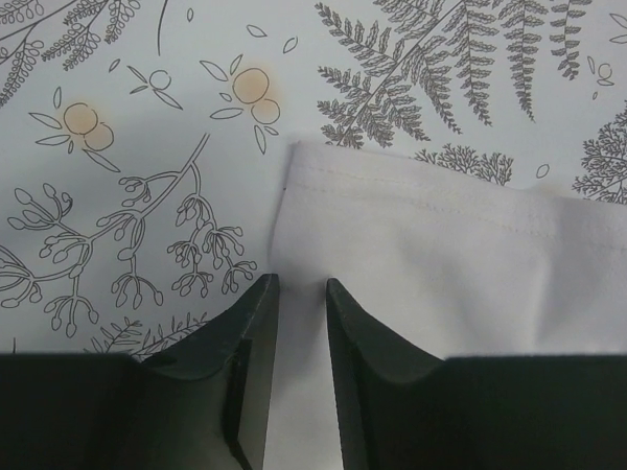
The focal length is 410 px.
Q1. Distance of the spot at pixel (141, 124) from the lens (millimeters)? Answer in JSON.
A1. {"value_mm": 136}

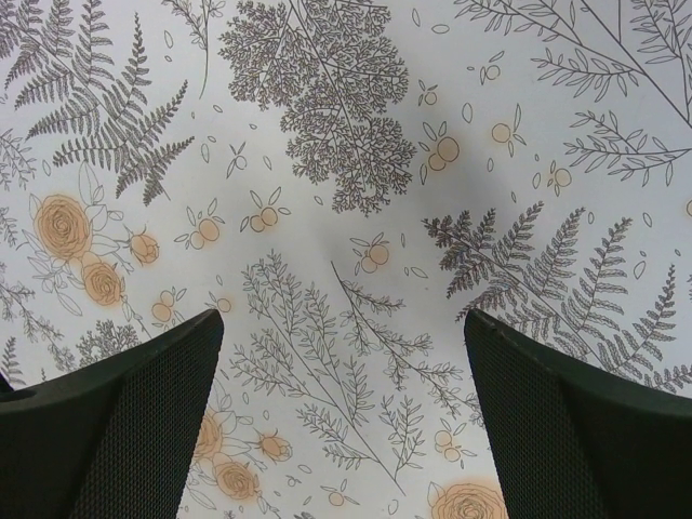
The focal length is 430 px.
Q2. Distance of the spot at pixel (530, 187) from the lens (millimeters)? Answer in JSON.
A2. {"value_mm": 192}

